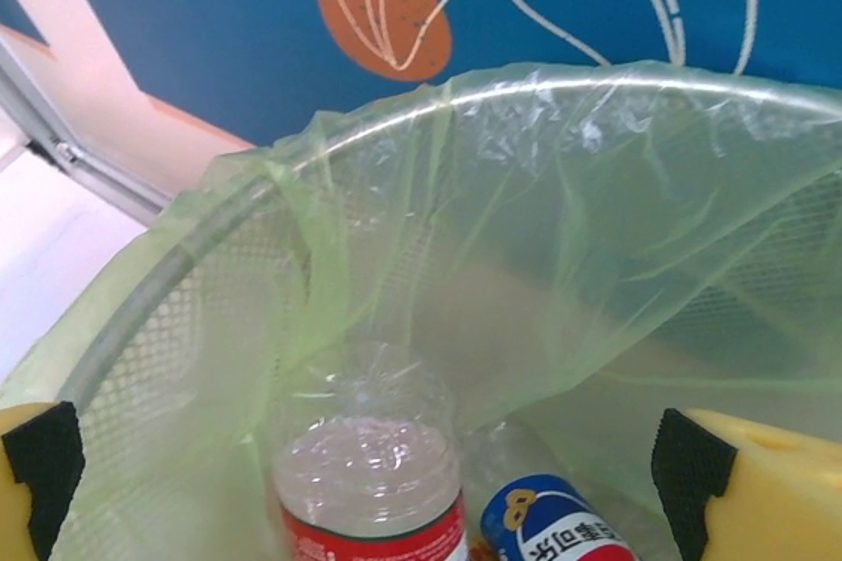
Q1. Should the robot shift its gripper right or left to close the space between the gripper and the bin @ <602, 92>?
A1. Right

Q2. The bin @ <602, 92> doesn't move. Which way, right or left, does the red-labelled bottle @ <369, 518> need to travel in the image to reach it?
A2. Right

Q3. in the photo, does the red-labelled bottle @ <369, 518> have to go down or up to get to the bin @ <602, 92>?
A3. Up

